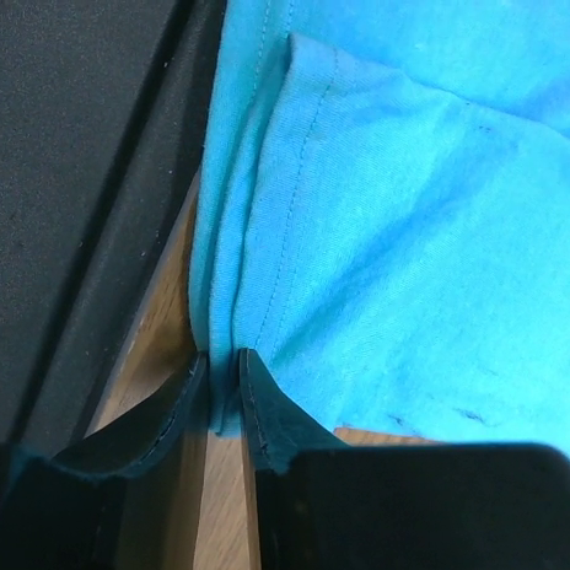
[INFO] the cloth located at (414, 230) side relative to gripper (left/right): Right.
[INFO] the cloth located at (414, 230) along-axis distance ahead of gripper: 32mm.
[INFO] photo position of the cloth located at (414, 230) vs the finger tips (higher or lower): Higher.
